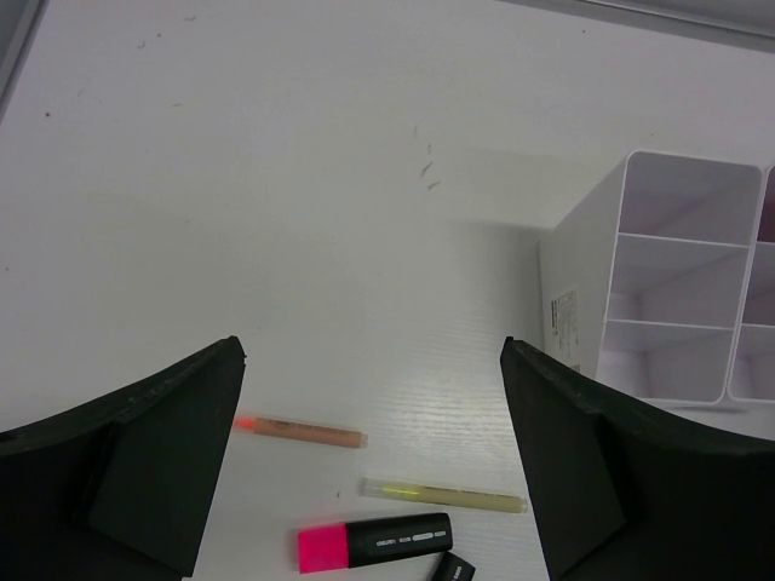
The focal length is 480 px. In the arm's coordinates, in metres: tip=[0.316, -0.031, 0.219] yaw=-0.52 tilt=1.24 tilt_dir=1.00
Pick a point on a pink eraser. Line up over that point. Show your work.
Pink eraser: pixel (321, 545)
Going straight down, the gripper lands at: (339, 419)
Gap right in the image ≈ -0.010 m
Gap up in the image ≈ -0.082 m
Image right, in the arm's axes = (cos(yaw), sin(yaw)) = (cos(-0.52), sin(-0.52)) = (0.868, -0.497)
Image up, in the arm's axes = (-sin(yaw), cos(yaw)) = (0.497, 0.868)
Move = gap right × image right + gap up × image up = -0.010 × (0.868, -0.497) + (-0.082) × (0.497, 0.868) = (-0.049, -0.066) m
Target = tip + move = (0.316, -0.031) + (-0.049, -0.066) = (0.267, -0.097) m
Distance to move = √((-0.049)² + (-0.066)²) = 0.082 m
Lined up to begin with (within 0.02 m)? 0.082 ≥ 0.02, so no
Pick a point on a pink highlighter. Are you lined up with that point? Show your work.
Pink highlighter: pixel (345, 545)
Going straight down, the gripper lands at: (339, 419)
Gap right in the image ≈ 0.006 m
Gap up in the image ≈ -0.082 m
Image right, in the arm's axes = (cos(yaw), sin(yaw)) = (cos(-0.52), sin(-0.52)) = (0.868, -0.497)
Image up, in the arm's axes = (-sin(yaw), cos(yaw)) = (0.497, 0.868)
Move = gap right × image right + gap up × image up = 0.006 × (0.868, -0.497) + (-0.082) × (0.497, 0.868) = (-0.036, -0.074) m
Target = tip + move = (0.316, -0.031) + (-0.036, -0.074) = (0.280, -0.105) m
Distance to move = √((-0.036)² + (-0.074)²) = 0.082 m
Lined up (within 0.02 m)? 0.082 ≥ 0.02, so no
